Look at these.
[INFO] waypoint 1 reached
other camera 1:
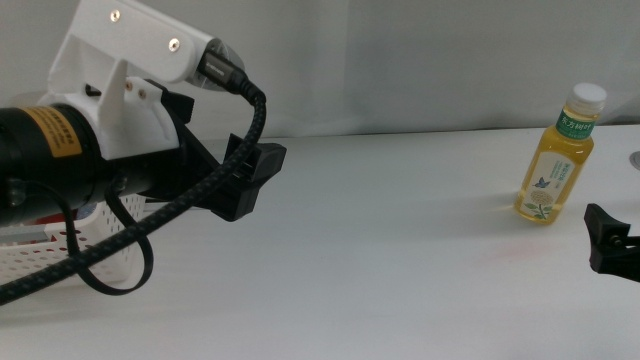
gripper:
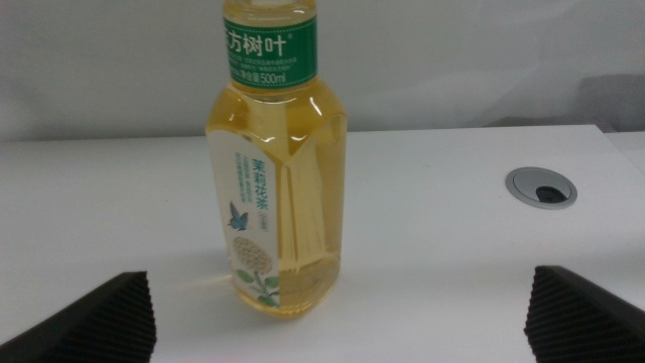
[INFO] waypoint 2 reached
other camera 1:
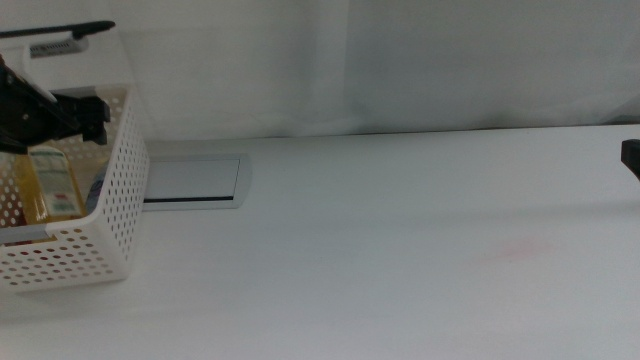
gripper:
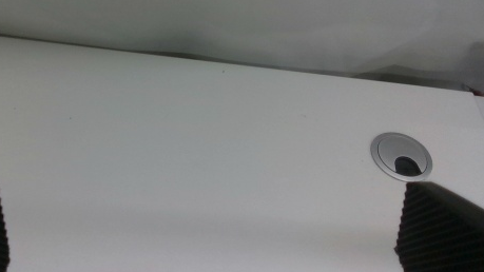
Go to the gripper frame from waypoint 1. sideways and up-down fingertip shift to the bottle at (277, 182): Left by 26 mm, up by 1 mm
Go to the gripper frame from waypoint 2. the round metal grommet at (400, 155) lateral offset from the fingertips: Right by 189 mm
